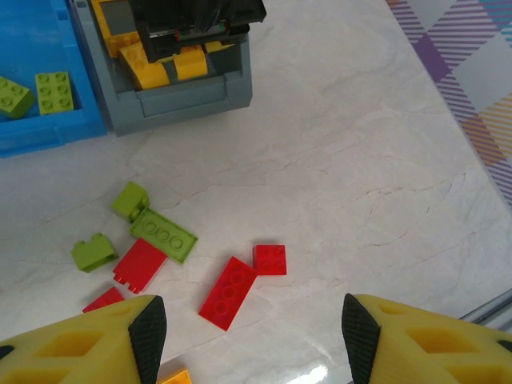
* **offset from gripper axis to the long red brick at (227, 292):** 2.3 cm left, 14.8 cm down
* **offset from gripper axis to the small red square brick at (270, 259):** 1.9 cm right, 13.3 cm down
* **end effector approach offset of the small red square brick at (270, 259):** 19.5 cm
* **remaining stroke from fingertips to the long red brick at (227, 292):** 16.3 cm
